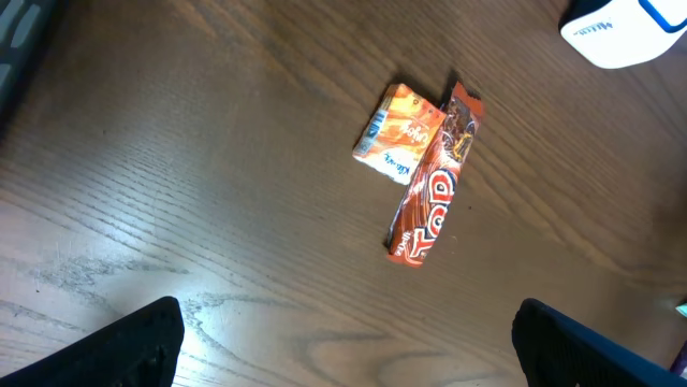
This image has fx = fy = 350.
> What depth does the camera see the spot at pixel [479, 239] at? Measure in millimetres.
About 386 millimetres.
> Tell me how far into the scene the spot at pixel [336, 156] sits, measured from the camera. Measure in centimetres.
About 31.3 centimetres.
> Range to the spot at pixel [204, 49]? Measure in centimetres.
About 26.2 centimetres.
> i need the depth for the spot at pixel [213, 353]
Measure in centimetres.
About 32.0 centimetres.
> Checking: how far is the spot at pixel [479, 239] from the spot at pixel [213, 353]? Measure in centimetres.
About 29.5 centimetres.
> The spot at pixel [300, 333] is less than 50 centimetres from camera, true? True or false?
True.
